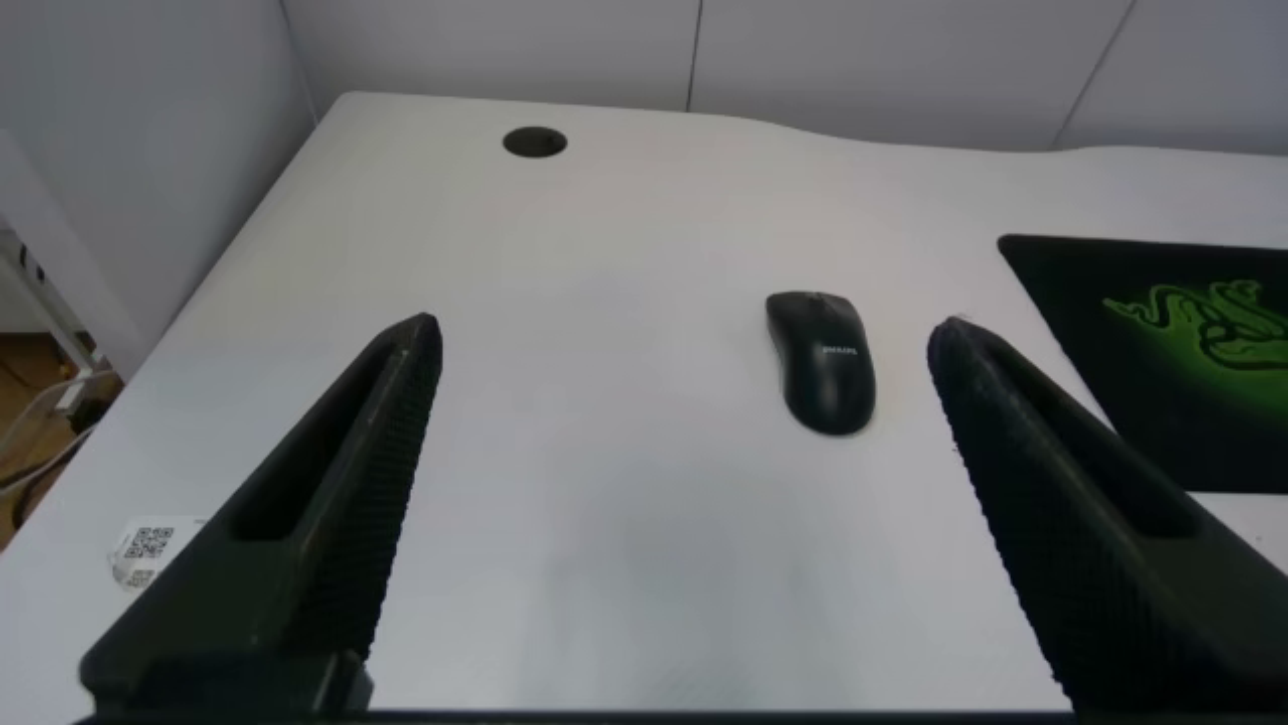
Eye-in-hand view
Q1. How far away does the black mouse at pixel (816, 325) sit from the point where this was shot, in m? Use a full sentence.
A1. The black mouse at pixel (816, 325) is at a depth of 0.401m.

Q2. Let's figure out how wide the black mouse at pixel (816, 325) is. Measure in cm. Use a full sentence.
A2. The black mouse at pixel (816, 325) measures 5.0cm across.

